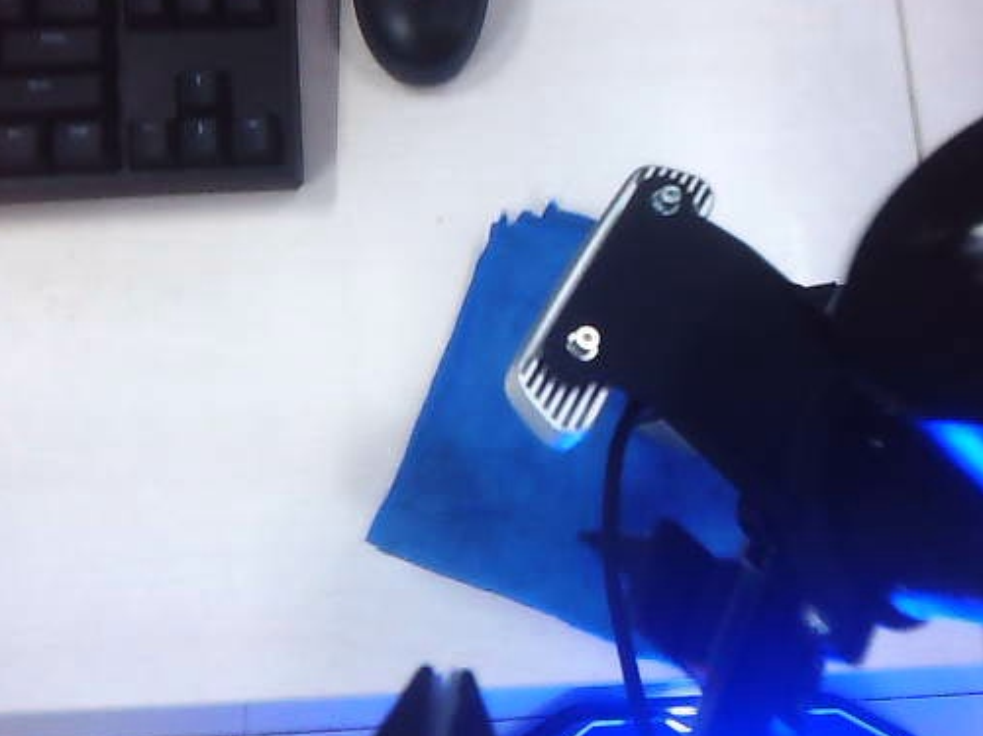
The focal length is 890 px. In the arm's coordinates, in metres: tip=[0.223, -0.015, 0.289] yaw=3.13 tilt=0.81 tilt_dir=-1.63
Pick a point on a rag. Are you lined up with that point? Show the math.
Rag: pixel (475, 477)
Where the gripper would land if it went straight down: (462, 620)
Offset right in the image ≈ 0.002 m
Offset up in the image ≈ 0.055 m
Image right, in the arm's axes = (cos(yaw), sin(yaw)) = (cos(3.13), sin(3.13)) = (-1.000, 0.012)
Image up, in the arm's axes = (-sin(yaw), cos(yaw)) = (-0.012, -1.000)
Move = offset right * image right + offset up * image up = 0.002 * (-1.000, 0.012) + 0.055 * (-0.012, -1.000) = (-0.003, -0.055) m
New position = tip + move = (0.223, -0.015) + (-0.003, -0.055) = (0.220, -0.070) m
Distance to move = sqrt((-0.003)^2 + (-0.055)^2) = 0.055 m
Lined up (within 0.02 m)? 0.055 >= 0.02, so no
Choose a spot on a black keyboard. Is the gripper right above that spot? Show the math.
Black keyboard: pixel (83, 30)
Where the gripper would land if it went straight down: (462, 620)
Offset right in the image ≈ -0.160 m
Offset up in the image ≈ 0.220 m
Image right, in the arm's axes = (cos(yaw), sin(yaw)) = (cos(3.13), sin(3.13)) = (-1.000, 0.012)
Image up, in the arm's axes = (-sin(yaw), cos(yaw)) = (-0.012, -1.000)
Move = offset right * image right + offset up * image up = -0.160 * (-1.000, 0.012) + 0.220 * (-0.012, -1.000) = (0.157, -0.222) m
New position = tip + move = (0.223, -0.015) + (0.157, -0.222) = (0.380, -0.237) m
Distance to move = sqrt(0.157^2 + (-0.222)^2) = 0.272 m
Lined up (within 0.02 m)? 0.272 >= 0.02, so no
